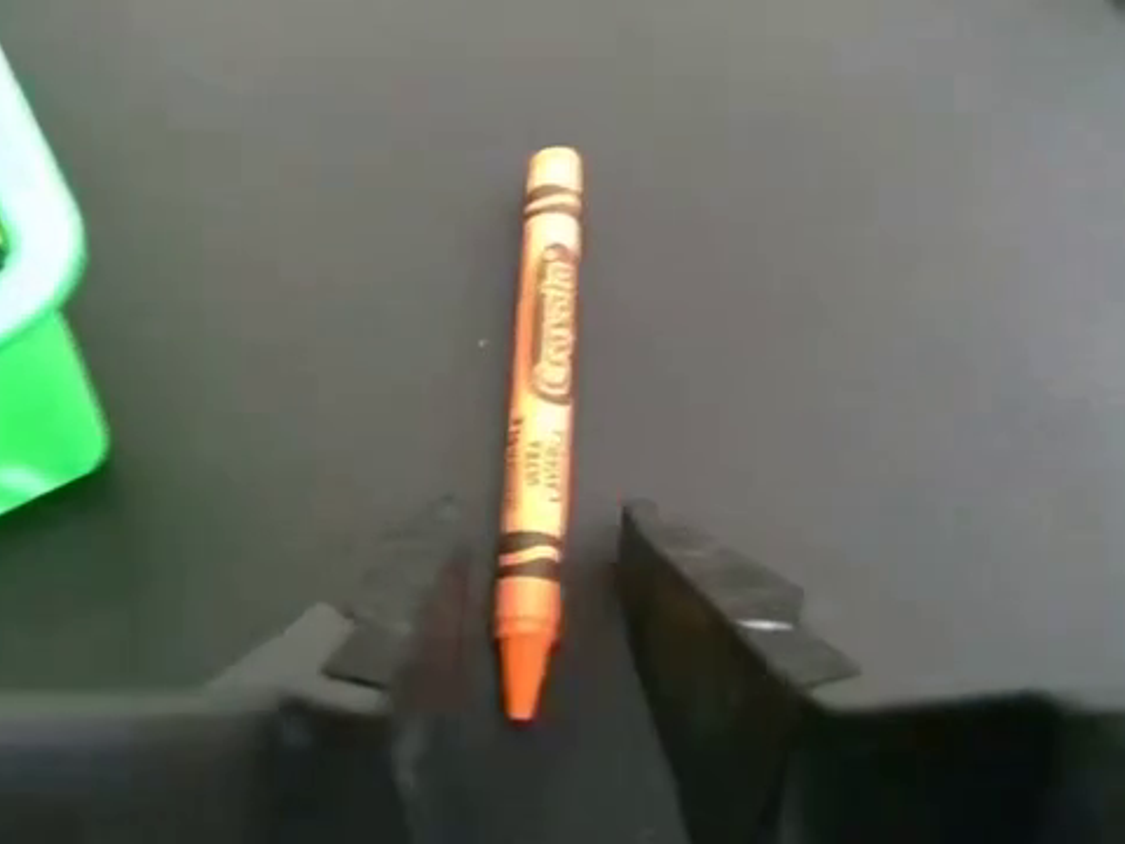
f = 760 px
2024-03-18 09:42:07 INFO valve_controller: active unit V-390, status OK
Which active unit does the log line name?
The active unit is V-390.
Looking at this picture, how long is the orange crayon at pixel column 535, row 402? In centimetres, please.
8.8
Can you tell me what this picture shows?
An orange Crayola crayon lies on a dark grey surface between two dark gripper jaws, with part of a bright green object at the left edge.
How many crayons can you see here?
There is one crayon.
